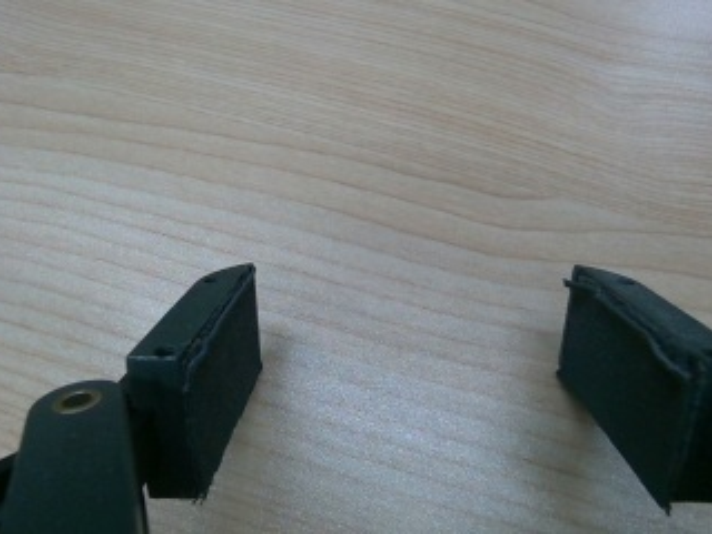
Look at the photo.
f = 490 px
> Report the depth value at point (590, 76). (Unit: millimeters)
Roughly 150 millimeters
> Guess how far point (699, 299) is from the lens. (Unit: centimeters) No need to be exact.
Roughly 11 centimeters
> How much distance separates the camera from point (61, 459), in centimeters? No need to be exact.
Roughly 5 centimeters
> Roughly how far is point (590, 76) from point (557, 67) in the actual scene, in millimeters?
Roughly 11 millimeters
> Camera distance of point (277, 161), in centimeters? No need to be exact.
Roughly 14 centimeters
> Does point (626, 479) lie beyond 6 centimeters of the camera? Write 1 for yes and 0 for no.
1
